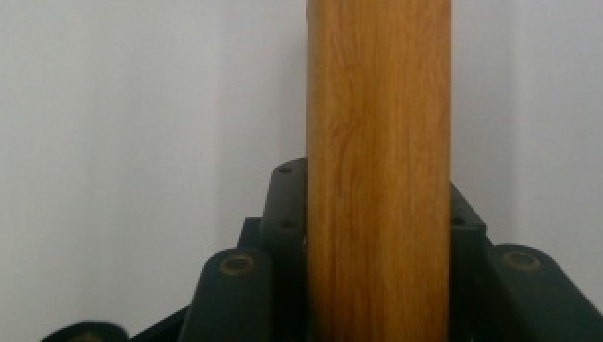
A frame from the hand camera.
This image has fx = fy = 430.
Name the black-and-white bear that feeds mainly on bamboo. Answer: The giant panda
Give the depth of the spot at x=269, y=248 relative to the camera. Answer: 82 mm.
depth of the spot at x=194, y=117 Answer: 205 mm.
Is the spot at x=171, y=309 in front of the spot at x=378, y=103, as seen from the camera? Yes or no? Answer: No.
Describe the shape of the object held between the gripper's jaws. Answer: Long, straight and bar-like
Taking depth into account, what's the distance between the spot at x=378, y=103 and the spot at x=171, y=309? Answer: 171 mm.
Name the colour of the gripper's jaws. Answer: Black or very dark grey
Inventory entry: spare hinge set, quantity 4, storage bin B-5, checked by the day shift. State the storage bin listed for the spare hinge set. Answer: The spare hinge set is in storage bin B-5.
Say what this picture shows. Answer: A dark gripper holds an upright piece with a wood-grain surface in front of a plain, pale background.
